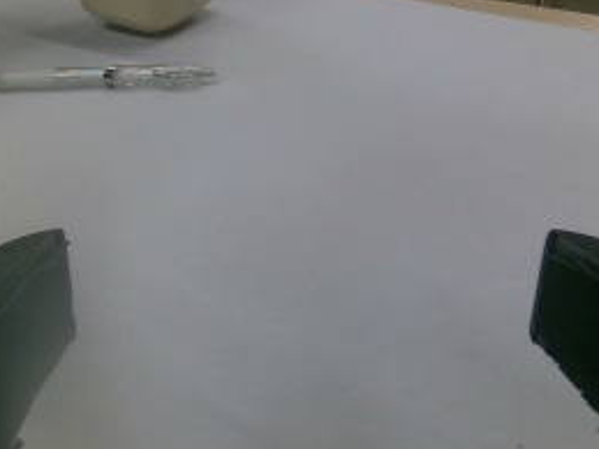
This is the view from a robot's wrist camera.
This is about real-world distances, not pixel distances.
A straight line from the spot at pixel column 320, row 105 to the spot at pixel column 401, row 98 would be 4 centimetres long.
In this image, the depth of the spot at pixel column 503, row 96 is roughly 28 centimetres.
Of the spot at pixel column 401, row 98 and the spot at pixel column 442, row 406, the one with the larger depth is the spot at pixel column 401, row 98.
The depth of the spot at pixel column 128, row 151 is 23 centimetres.
